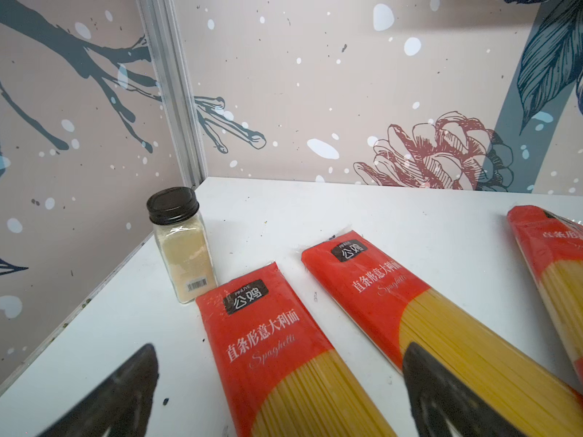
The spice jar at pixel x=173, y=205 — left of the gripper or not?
yes
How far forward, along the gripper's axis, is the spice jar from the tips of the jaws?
13.3 centimetres
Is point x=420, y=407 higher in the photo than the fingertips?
no
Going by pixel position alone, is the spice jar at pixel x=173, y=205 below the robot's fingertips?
no
